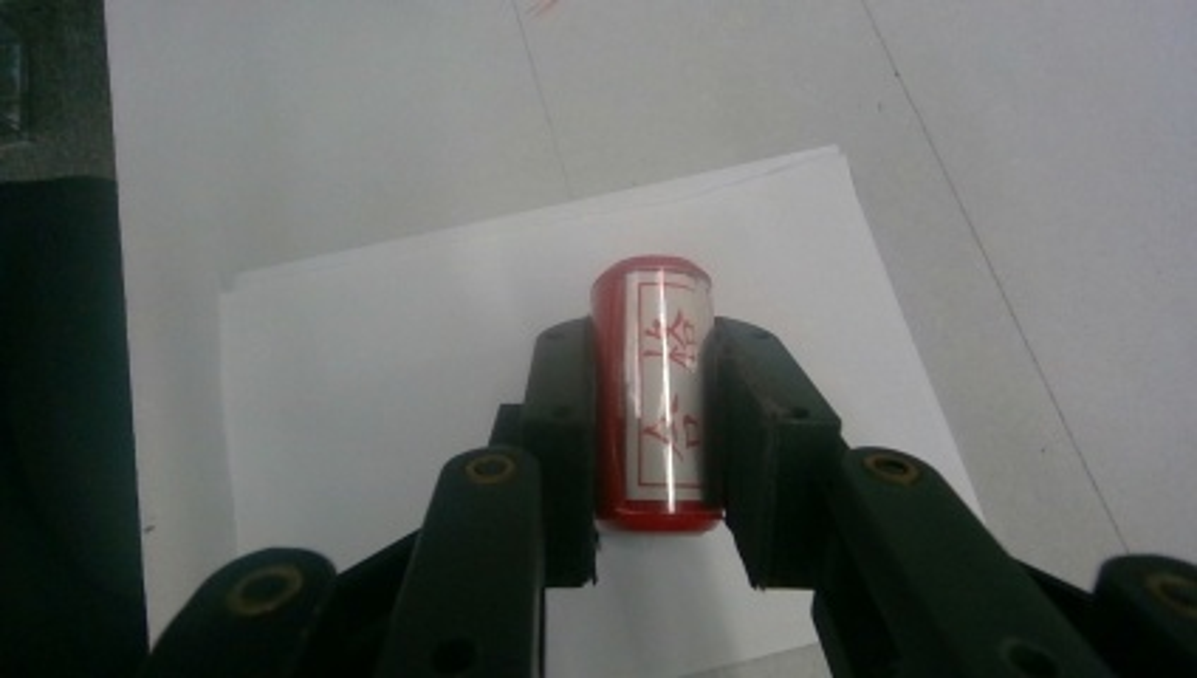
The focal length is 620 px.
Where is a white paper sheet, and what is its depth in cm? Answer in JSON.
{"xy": [379, 334], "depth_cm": 13.9}
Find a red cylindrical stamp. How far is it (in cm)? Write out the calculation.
Pixel: (650, 295)
Opposite edges: (655, 258), (659, 529)
Apparent size = sqrt((659 - 655)^2 + (529 - 258)^2) = 271 px
Physical size: about 4.1 cm
Distance = focal length * physical size / apparent size = 620 * 4.1 / 271 = 9.4 cm
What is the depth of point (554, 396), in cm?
8.1
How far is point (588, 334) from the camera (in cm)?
10.6
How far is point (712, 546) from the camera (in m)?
0.126
